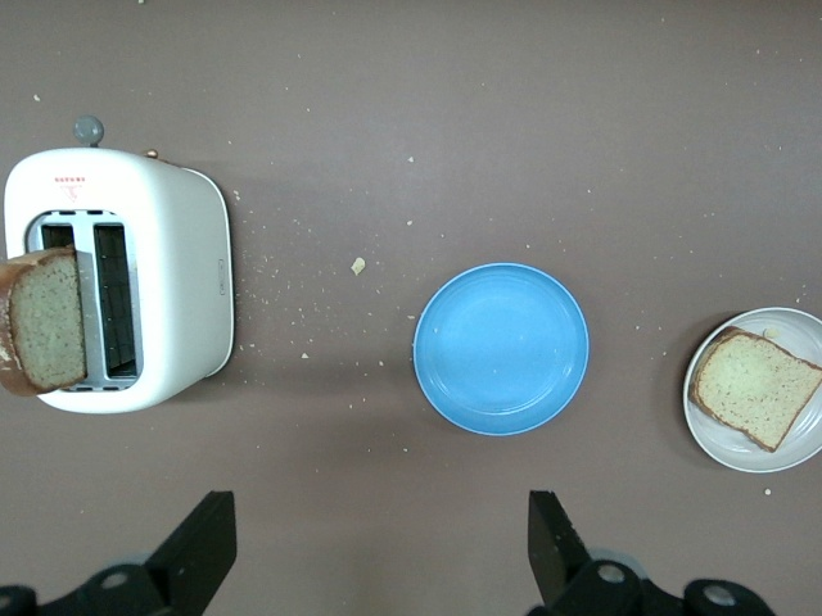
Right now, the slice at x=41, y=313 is 339mm from the gripper tips.
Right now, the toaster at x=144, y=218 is 344mm from the gripper tips.
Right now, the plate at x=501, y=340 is 429mm from the gripper tips.
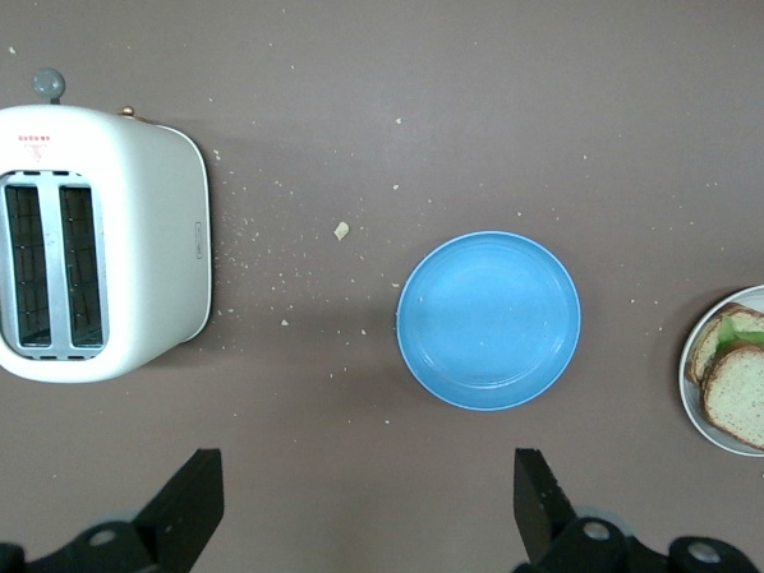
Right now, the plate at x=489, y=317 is 402mm from the gripper tips.
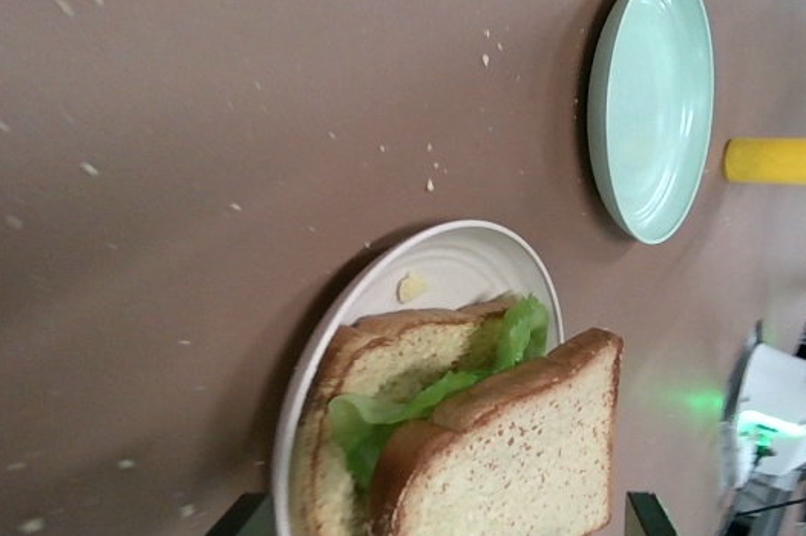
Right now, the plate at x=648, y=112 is 392mm from the gripper tips.
